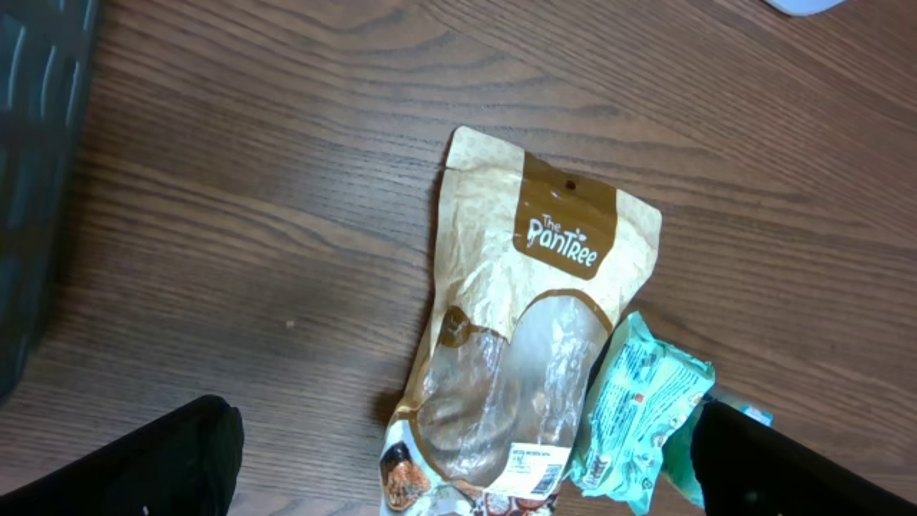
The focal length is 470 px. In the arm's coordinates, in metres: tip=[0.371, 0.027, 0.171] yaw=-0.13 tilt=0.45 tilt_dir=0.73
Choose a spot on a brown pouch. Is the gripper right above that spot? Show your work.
Brown pouch: at (546, 235)
Where the gripper would land: (363, 280)
Error right in the picture ~ 0.098 m
Error up in the picture ~ 0.027 m
Picture right, in the arm's axes = (cos(yaw), sin(yaw)) = (cos(-0.13), sin(-0.13)) = (0.992, -0.130)
Picture up, in the arm's axes = (-sin(yaw), cos(yaw)) = (0.130, 0.992)
Move = error right * picture right + error up * picture up = 0.098 * (0.992, -0.130) + 0.027 * (0.130, 0.992) = (0.101, 0.014) m
Goal = tip + move = (0.371, 0.027) + (0.101, 0.014) = (0.472, 0.041) m
Distance to move = sqrt(0.101**2 + 0.014**2) = 0.102 m
Lined up (within 0.02 m)? 0.102 >= 0.02, so no
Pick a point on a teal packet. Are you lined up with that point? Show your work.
Teal packet: at (654, 381)
Where the gripper would land: (363, 280)
Error right in the picture ~ 0.178 m
Error up in the picture ~ -0.067 m
Picture right, in the arm's axes = (cos(yaw), sin(yaw)) = (cos(-0.13), sin(-0.13)) = (0.992, -0.130)
Picture up, in the arm's axes = (-sin(yaw), cos(yaw)) = (0.130, 0.992)
Move = error right * picture right + error up * picture up = 0.178 * (0.992, -0.130) + (-0.067) * (0.130, 0.992) = (0.168, -0.090) m
Goal = tip + move = (0.371, 0.027) + (0.168, -0.090) = (0.539, -0.063) m
Distance to move = sqrt(0.168**2 + (-0.090)**2) = 0.191 m
Lined up (within 0.02 m)? 0.191 >= 0.02, so no
